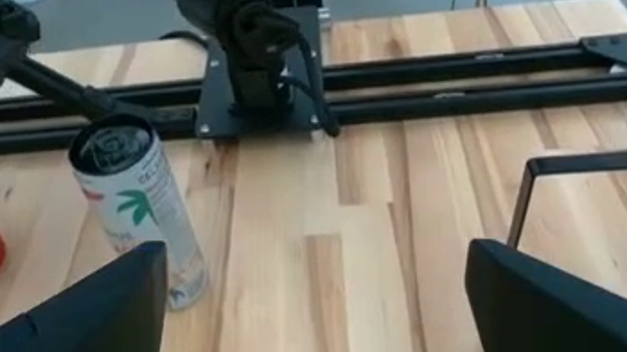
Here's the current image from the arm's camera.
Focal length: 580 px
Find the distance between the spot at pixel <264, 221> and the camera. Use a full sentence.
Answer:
The spot at pixel <264, 221> has a depth from the camera of 50.5 centimeters.
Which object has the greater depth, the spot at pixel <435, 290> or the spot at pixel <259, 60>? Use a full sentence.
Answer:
Of the two, the spot at pixel <435, 290> and the spot at pixel <259, 60>, the farther is the spot at pixel <259, 60>.
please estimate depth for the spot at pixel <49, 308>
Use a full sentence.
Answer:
From the lens, the spot at pixel <49, 308> is about 7.4 centimeters away.
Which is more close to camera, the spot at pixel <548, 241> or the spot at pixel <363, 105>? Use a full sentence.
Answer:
The nearer to the camera, of the spot at pixel <548, 241> and the spot at pixel <363, 105>, is the spot at pixel <548, 241>.
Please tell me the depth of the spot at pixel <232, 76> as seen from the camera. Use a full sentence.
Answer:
From the viewpoint of this photo, the spot at pixel <232, 76> is 55.4 centimeters away.
